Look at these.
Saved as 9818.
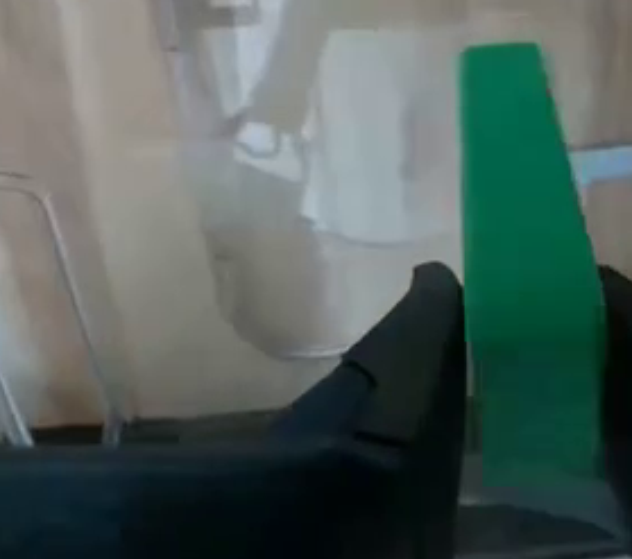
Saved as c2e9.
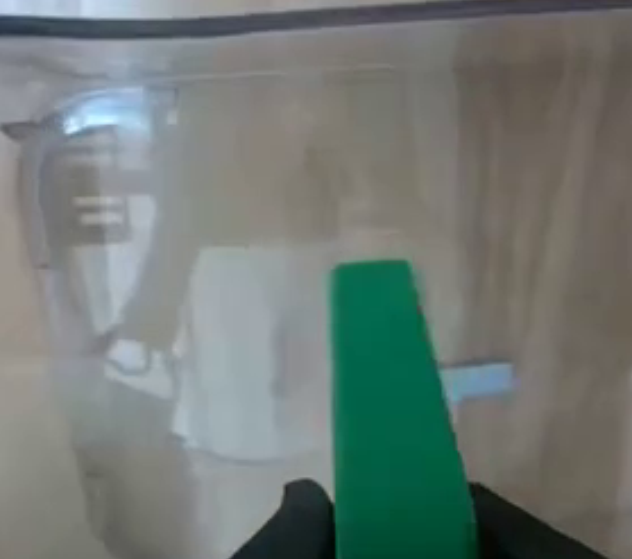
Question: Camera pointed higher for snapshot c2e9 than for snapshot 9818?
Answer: yes

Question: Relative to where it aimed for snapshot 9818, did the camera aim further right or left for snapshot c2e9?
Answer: right

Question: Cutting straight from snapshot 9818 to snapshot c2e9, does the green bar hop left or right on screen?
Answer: left

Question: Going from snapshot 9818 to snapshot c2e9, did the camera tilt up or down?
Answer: up

